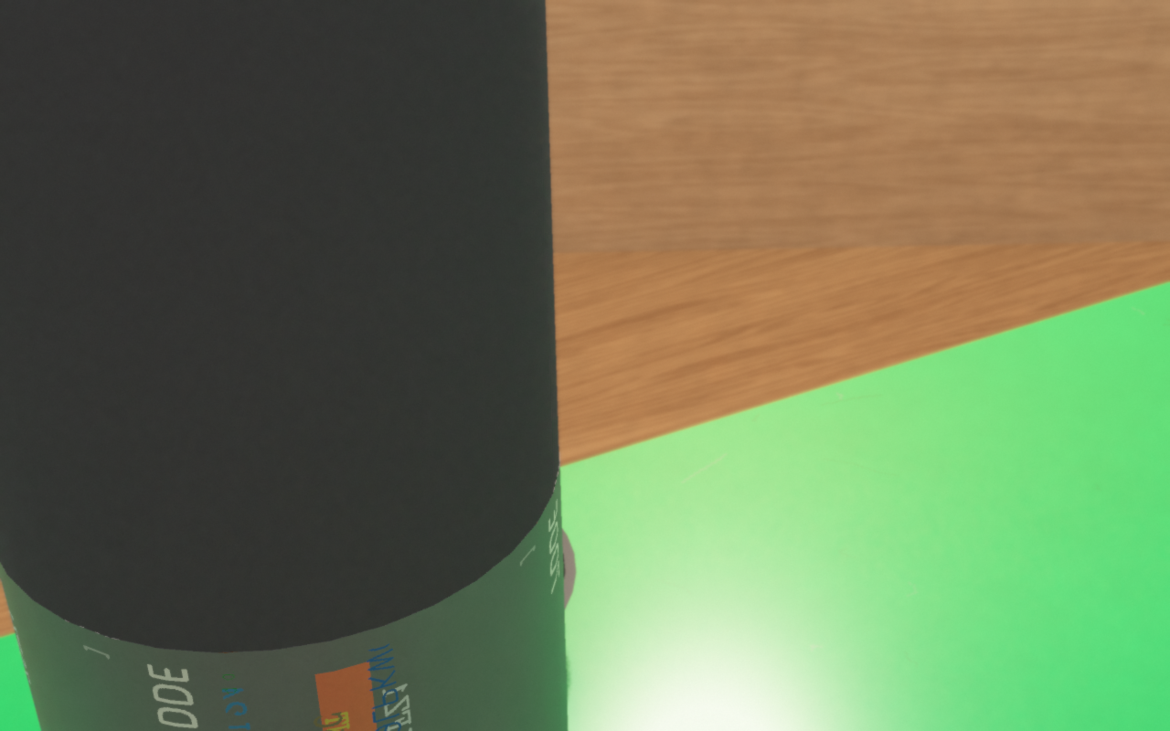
larger camera distance pixel [67, 237] or pixel [414, 711] ... Pixel [414, 711].
depth of pixel [511, 301] ... 21.8 cm.
range to pixel [305, 271] ... 19.2 cm.
pixel [856, 660] z distance from camera ... 44.2 cm.
pixel [456, 630] depth ... 23.3 cm.
